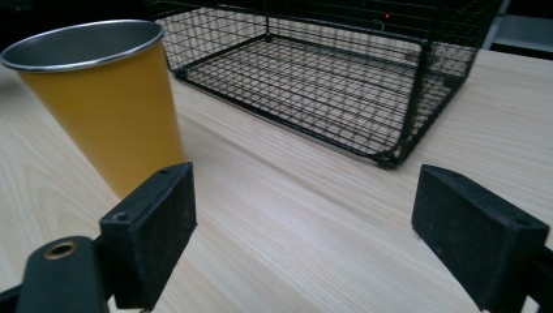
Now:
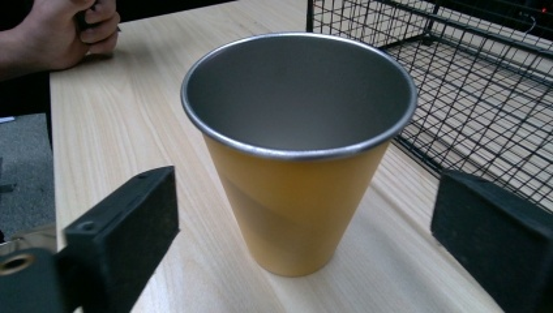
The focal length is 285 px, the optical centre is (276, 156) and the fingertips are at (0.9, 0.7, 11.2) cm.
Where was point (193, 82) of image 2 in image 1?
[13, 53]
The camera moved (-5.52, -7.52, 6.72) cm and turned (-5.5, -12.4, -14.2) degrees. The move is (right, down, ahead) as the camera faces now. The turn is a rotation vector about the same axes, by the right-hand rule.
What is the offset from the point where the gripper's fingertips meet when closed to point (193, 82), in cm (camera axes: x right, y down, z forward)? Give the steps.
Same point in image 1: (13, 53)
Lens distortion: small
Without the rotation = (13, 53) rotated by (5.5, 12.4, 14.2) degrees = (131, -10)
Shift in y = -10 − 82 = -92 px
Pixels from centre = -10 − 156 = -166 px
Depth = (focal length × move down − pixels from centre × move ahead) / shift = (285 × (-7.52) − (-166) × 6.72) / (-92) = (-2143.2 − (-1115.52)) / (-92) = -1027.68 / (-92) = 11.2 cm
Right of the camera = (x − centre x) × depth / focal length = (193 − 276) × 11.2 / 285 = -3.3 cm
Down from the camera = (y − centre y) × depth / focal length = (82 − 156) × 11.2 / 285 = -2.9 cm
From the fingertips = (right, down, depth) − fingertips = (-3.3, -2.9, 11.2) − (0.9, 0.7, 11.2) = (-4.2, -3.6, 0.0) cm
Between the fingers? no
